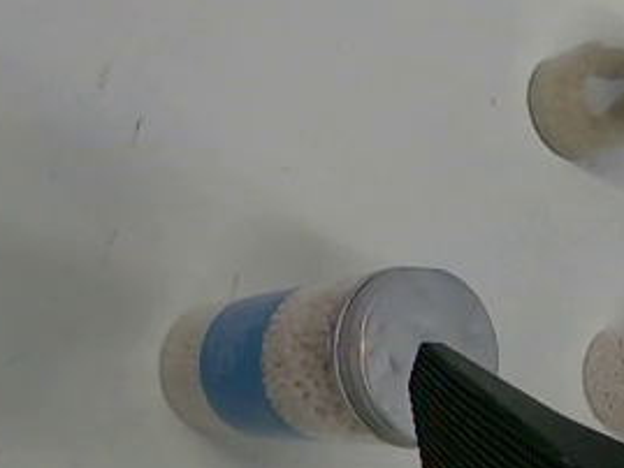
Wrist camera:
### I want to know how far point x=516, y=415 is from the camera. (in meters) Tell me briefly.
Looking through the camera, point x=516, y=415 is about 0.111 m away.

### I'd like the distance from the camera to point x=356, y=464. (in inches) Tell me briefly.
In this image, the depth of point x=356, y=464 is roughly 17.4 in.

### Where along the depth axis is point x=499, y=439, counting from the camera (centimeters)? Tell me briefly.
The range from the camera to point x=499, y=439 is 11.3 cm.

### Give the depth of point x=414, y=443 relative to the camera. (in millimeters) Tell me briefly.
Relative to the camera, point x=414, y=443 sits at a depth of 285 mm.

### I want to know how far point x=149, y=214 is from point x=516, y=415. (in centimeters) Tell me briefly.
As the crow flies, point x=149, y=214 to point x=516, y=415 is 31.0 cm.

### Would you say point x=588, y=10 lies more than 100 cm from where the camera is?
no

